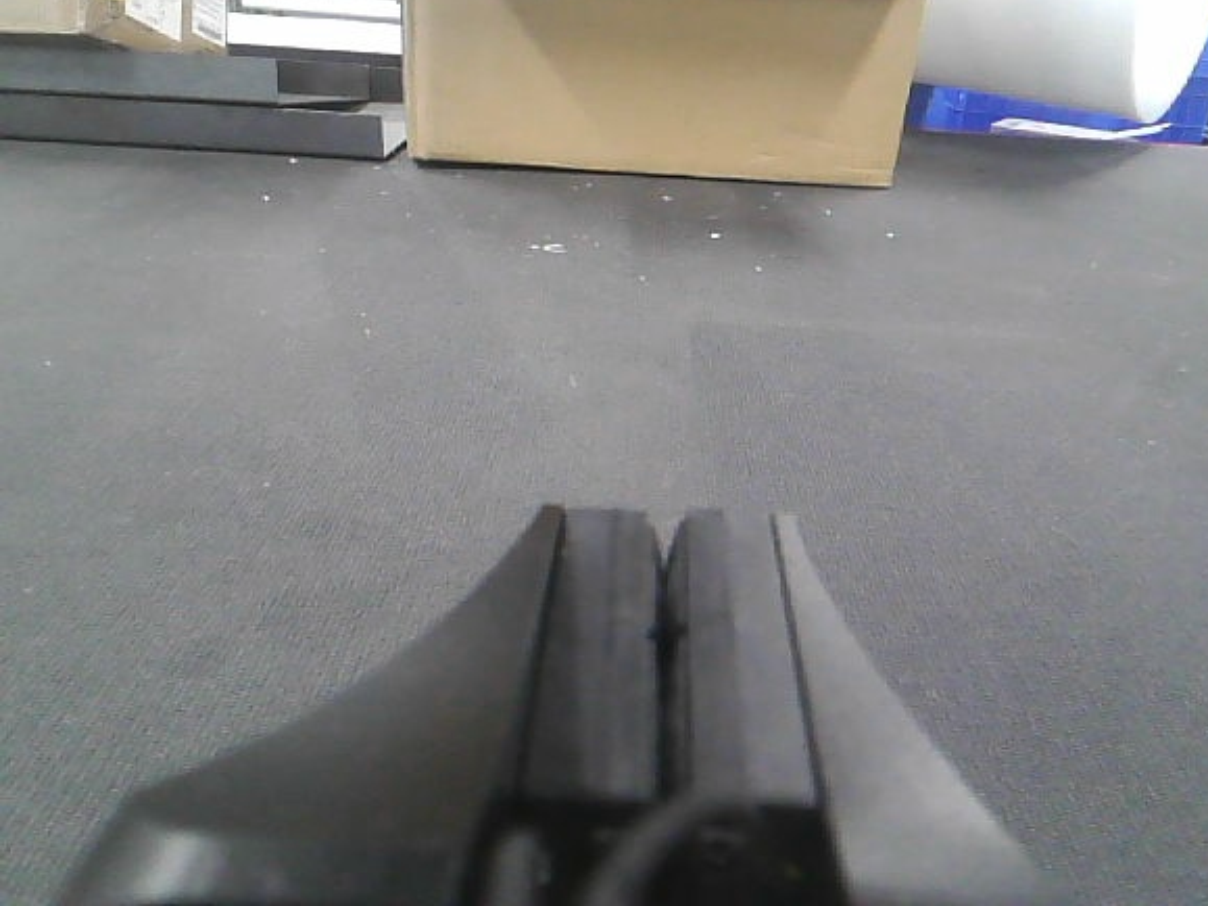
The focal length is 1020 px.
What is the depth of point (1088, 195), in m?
0.999
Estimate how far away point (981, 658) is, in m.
0.336
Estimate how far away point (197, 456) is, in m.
0.418
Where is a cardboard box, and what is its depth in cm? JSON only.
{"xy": [618, 38], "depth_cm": 88.8}
